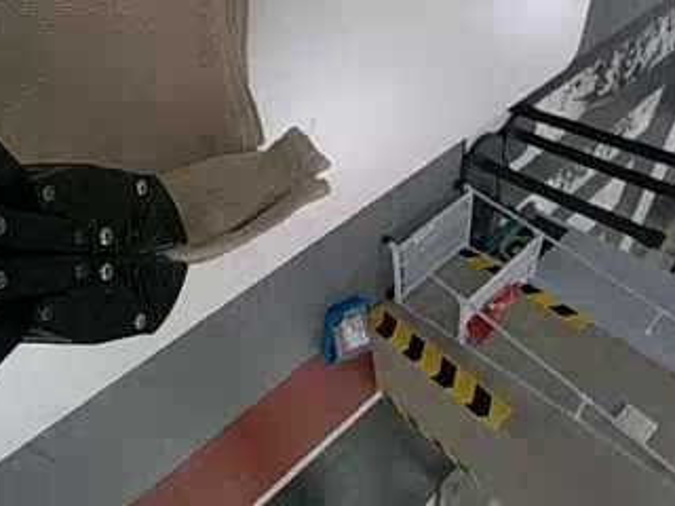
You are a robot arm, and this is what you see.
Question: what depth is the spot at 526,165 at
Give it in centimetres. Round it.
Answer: 269 centimetres

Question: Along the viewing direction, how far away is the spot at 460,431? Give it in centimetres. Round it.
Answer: 224 centimetres

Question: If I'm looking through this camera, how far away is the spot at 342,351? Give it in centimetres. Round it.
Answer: 212 centimetres

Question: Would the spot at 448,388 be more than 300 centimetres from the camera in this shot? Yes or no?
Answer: no

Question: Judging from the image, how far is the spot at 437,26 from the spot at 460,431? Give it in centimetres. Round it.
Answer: 214 centimetres

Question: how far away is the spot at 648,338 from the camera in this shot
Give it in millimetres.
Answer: 2051 millimetres

